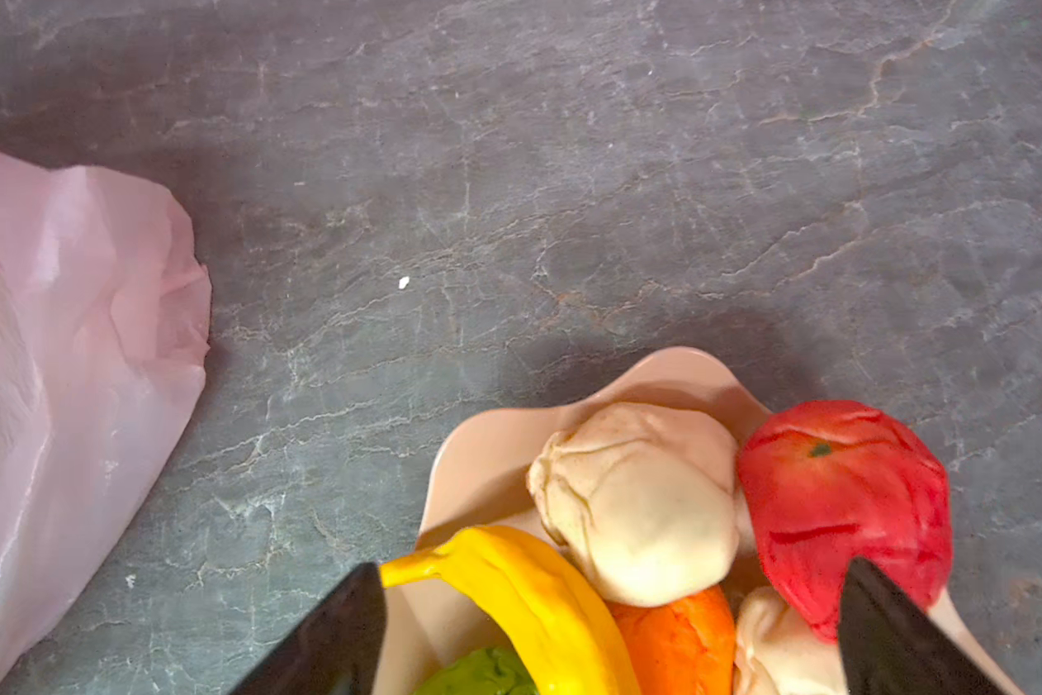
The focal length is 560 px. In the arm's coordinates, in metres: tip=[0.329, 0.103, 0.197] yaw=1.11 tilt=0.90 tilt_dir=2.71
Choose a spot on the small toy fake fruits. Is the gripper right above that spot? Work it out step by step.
Small toy fake fruits: pixel (550, 605)
Going straight down, the gripper lands at: (607, 577)
Error right in the image ≈ -0.018 m
Error up in the image ≈ -0.007 m
Image right, in the arm's axes = (cos(yaw), sin(yaw)) = (cos(1.11), sin(1.11)) = (0.445, 0.896)
Image up, in the arm's axes = (-sin(yaw), cos(yaw)) = (-0.896, 0.445)
Move = error right · image right + error up · image up = -0.018 · (0.445, 0.896) + (-0.007) · (-0.896, 0.445) = (-0.002, -0.019) m
Target = tip + move = (0.329, 0.103) + (-0.002, -0.019) = (0.327, 0.084) m
Distance to move = √((-0.002)² + (-0.019)²) = 0.019 m
Lined up (within 0.02 m)? 0.019 < 0.02, so yes
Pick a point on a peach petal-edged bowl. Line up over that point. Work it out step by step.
Peach petal-edged bowl: pixel (482, 452)
Going straight down, the gripper lands at: (607, 577)
Error right in the image ≈ -0.051 m
Error up in the image ≈ 0.043 m
Image right, in the arm's axes = (cos(yaw), sin(yaw)) = (cos(1.11), sin(1.11)) = (0.445, 0.896)
Image up, in the arm's axes = (-sin(yaw), cos(yaw)) = (-0.896, 0.445)
Move = error right · image right + error up · image up = -0.051 · (0.445, 0.896) + 0.043 · (-0.896, 0.445) = (-0.061, -0.027) m
Target = tip + move = (0.329, 0.103) + (-0.061, -0.027) = (0.268, 0.076) m
Distance to move = √((-0.061)² + (-0.027)²) = 0.067 m
Lined up to begin with (within 0.02 m)? 0.067 ≥ 0.02, so no
